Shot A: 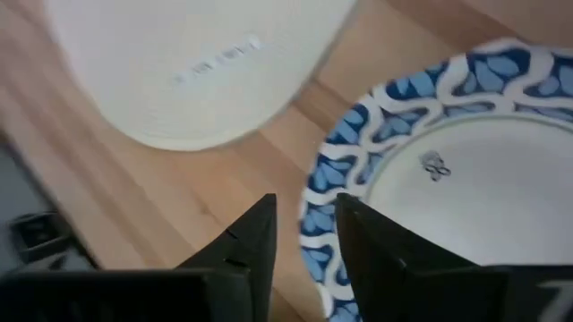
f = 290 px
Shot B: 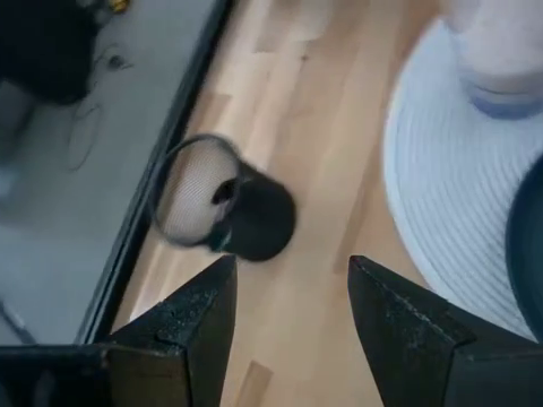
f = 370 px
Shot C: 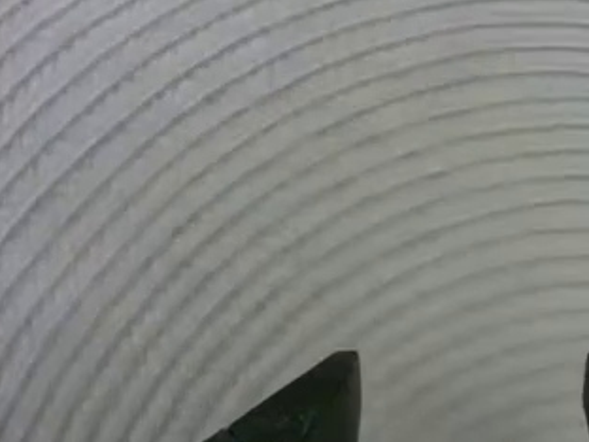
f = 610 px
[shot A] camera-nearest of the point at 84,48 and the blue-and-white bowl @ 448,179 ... blue-and-white bowl @ 448,179
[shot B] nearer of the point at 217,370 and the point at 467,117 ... point at 217,370
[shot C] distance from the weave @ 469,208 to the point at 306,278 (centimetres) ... 3.7
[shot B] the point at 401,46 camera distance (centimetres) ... 33.3
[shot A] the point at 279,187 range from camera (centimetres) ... 21.1
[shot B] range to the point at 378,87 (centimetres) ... 33.2
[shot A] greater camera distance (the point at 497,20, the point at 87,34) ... point at 87,34
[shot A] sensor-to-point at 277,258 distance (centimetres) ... 22.3
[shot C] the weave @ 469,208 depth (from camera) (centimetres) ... 12.4
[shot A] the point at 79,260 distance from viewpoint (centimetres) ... 35.4
